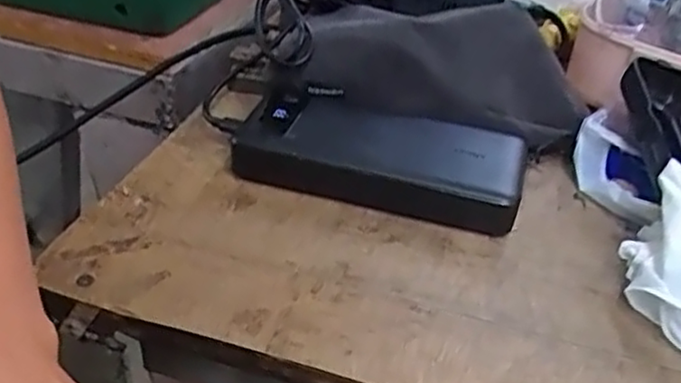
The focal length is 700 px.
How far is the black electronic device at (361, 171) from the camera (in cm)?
38.8
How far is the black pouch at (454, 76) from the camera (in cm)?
43.2
